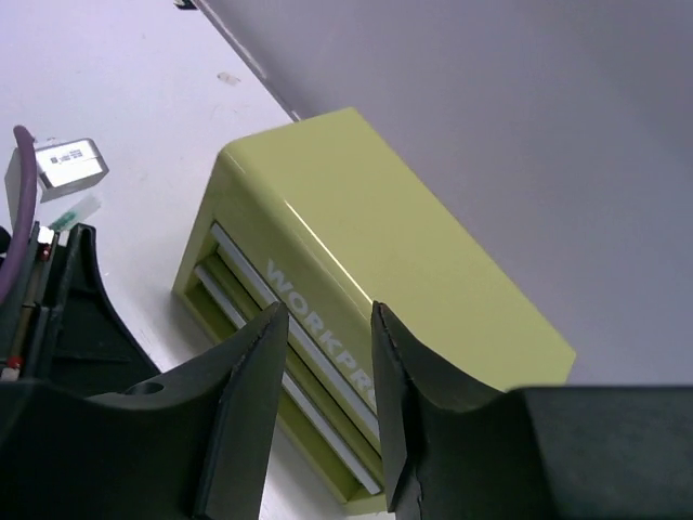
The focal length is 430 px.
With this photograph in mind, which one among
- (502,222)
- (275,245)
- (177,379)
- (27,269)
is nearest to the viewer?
(177,379)

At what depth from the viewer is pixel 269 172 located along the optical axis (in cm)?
27.9

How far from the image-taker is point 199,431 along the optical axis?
0.208 feet

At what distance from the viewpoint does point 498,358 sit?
0.29 m

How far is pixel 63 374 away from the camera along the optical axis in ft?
0.76

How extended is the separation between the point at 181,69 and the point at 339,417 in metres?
0.53

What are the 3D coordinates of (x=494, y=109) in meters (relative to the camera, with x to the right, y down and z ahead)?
(0.168, -0.178, 0.480)

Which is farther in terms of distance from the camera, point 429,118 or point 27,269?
point 429,118

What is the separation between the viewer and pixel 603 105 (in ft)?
1.35

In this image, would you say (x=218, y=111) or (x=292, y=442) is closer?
(x=292, y=442)

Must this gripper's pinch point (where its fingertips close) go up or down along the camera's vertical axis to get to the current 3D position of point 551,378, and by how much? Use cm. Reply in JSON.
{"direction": "down", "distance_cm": 6.3}

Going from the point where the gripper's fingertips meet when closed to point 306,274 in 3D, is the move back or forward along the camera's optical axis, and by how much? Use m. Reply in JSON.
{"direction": "forward", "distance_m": 0.123}

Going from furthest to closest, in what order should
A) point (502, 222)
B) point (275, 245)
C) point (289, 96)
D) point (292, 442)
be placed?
point (289, 96) → point (502, 222) → point (292, 442) → point (275, 245)

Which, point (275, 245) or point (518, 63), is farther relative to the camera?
point (518, 63)

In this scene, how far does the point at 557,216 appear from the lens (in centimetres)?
48.1

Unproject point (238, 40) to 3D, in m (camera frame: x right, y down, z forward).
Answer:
(-0.179, -0.374, 0.696)

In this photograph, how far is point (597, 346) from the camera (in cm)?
50.9

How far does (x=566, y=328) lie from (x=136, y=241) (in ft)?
1.67

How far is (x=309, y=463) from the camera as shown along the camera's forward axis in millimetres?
398

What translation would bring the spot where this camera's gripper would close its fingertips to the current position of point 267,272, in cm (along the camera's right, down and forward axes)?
(-4.9, -1.2, 14.9)

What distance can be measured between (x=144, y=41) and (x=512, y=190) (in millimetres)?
542

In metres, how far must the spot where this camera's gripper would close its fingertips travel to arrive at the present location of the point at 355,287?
0.12

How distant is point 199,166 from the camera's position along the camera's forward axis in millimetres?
523

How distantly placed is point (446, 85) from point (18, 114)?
475 mm

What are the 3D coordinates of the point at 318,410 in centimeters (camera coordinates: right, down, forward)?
(-2.3, 11.9, 35.1)

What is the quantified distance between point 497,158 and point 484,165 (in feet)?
0.06

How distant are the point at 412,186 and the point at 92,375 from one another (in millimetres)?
255
